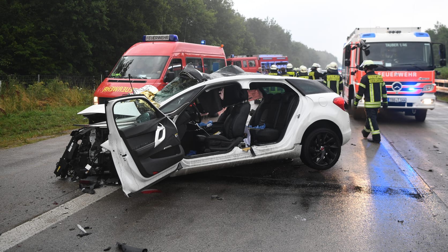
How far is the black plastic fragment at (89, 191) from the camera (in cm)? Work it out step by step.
Endpoints: (81, 189), (95, 192)
Physical size ≈ 18.7 cm
Apparent size = √((95 - 81)² + (192 - 189)²) = 14 px
Focal length ≈ 370 px
Distance from the camera = focal length · physical size / apparent size = 370 · 18.7 / 14 = 494.2 cm
